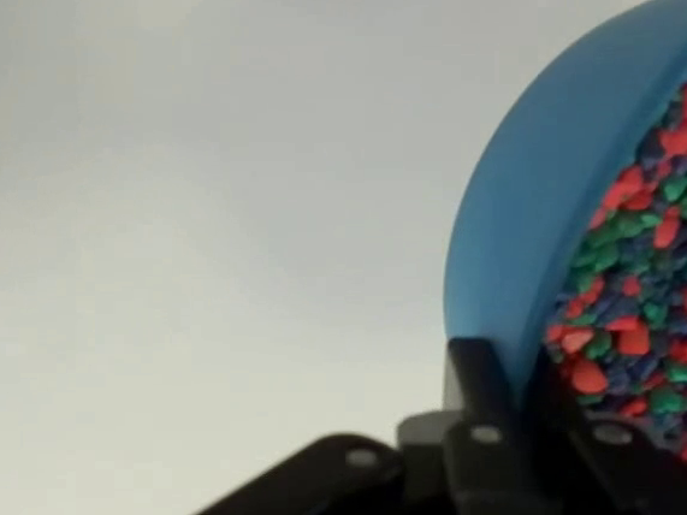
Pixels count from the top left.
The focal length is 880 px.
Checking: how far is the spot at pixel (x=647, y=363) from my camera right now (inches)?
7.9 in

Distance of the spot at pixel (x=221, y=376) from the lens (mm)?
337 mm

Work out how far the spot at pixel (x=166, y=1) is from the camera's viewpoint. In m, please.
0.273 m

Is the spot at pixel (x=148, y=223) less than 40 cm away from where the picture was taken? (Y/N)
Y

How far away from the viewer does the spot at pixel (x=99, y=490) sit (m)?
0.330 m

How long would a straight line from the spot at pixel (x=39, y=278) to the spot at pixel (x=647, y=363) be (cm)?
19.0 cm

